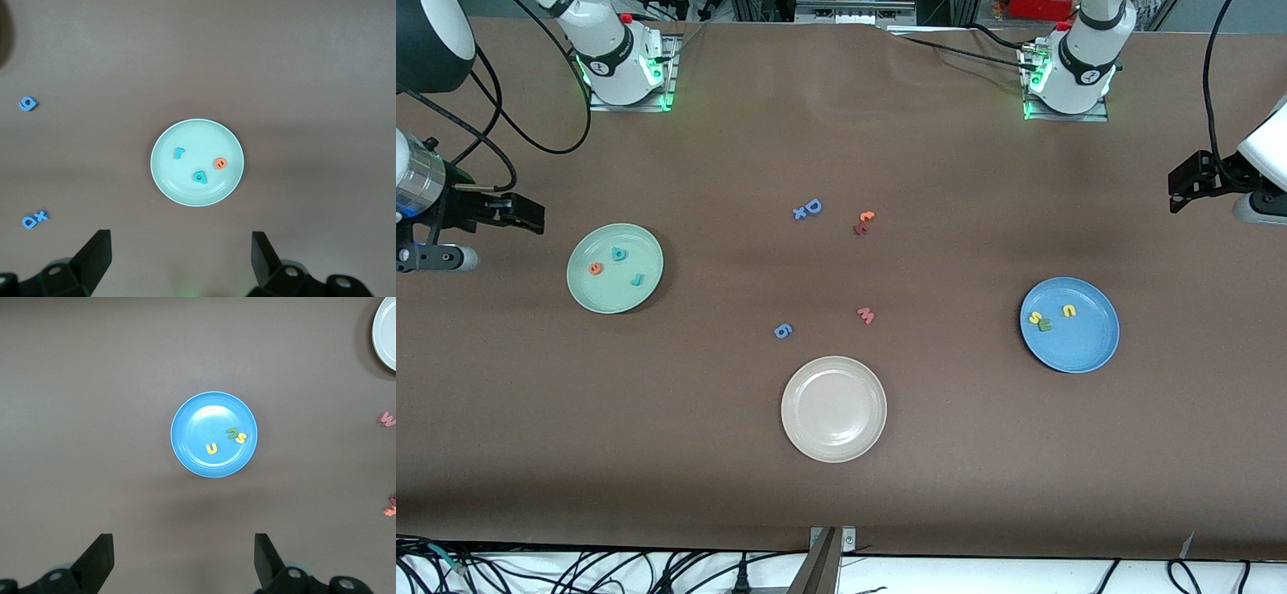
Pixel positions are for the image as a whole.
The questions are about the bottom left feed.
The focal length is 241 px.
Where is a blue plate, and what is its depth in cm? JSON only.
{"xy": [199, 426], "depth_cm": 56.4}
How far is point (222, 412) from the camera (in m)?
0.557
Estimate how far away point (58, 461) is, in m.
0.593
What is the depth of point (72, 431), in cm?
58.2
